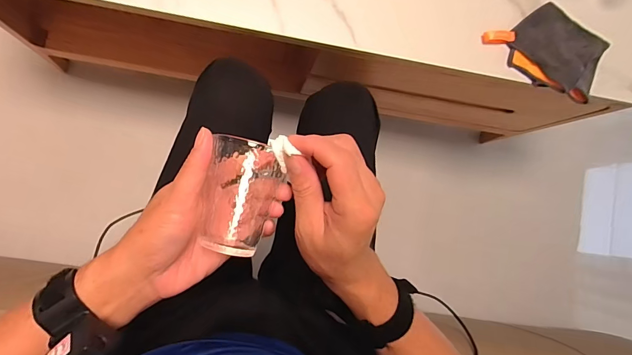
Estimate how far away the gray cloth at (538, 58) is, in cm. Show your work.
Edge pixels: (486, 32), (587, 103)
True size ≈ 20.1 cm
Size in pixels = √((587 - 486)² + (103 - 32)²) = 123 px
Focal length ≈ 370 px
Distance = focal length · true size / size in pixels = 370 · 20.1 / 123 = 60.5 cm
